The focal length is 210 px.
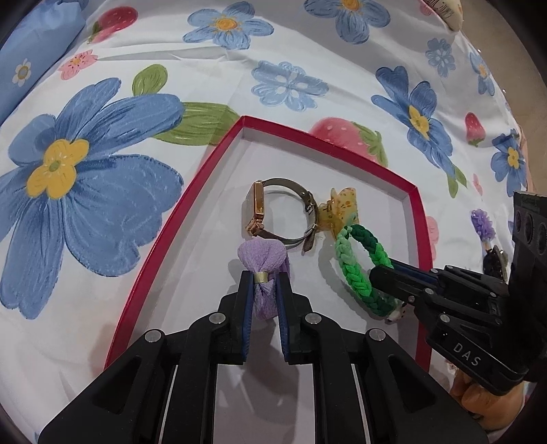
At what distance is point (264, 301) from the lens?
11.4cm

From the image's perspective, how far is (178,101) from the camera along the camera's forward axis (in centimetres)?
18.9

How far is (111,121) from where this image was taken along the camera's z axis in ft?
0.513

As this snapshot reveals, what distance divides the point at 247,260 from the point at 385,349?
9.0 centimetres

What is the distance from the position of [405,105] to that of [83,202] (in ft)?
1.776

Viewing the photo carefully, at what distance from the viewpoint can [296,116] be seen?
237 mm

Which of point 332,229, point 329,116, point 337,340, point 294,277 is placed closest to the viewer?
point 337,340

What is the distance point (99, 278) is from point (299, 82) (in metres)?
0.325

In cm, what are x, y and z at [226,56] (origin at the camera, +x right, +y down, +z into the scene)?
(-5.3, -24.1, 22.8)

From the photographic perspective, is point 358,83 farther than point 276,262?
Yes

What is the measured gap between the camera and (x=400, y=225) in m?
0.193

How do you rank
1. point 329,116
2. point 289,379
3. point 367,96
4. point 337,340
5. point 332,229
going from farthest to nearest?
1. point 367,96
2. point 329,116
3. point 332,229
4. point 289,379
5. point 337,340

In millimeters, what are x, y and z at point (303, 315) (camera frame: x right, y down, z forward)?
(16, 38, 81)

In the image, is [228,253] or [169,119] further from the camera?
[169,119]

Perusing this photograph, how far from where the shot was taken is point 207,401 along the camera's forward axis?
0.041m

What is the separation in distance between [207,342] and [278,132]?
7.61 inches

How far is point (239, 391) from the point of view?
100mm

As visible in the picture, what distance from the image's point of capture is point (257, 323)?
125 mm

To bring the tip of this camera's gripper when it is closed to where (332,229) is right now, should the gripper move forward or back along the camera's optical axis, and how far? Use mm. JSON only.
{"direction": "forward", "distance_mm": 36}

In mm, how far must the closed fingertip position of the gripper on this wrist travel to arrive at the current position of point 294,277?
27

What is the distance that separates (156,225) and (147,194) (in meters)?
0.026

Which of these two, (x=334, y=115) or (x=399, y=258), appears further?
(x=334, y=115)

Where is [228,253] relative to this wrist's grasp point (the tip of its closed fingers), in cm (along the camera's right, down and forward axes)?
(-2.4, -1.5, 1.1)

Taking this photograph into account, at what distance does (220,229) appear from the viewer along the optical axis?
0.486 ft

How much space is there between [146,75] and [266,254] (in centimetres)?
27.2

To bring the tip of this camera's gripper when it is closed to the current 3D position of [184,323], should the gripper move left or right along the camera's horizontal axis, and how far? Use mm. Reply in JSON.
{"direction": "left", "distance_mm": 49}

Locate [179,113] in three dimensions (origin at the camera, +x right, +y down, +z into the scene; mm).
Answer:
(-86, -115, 182)
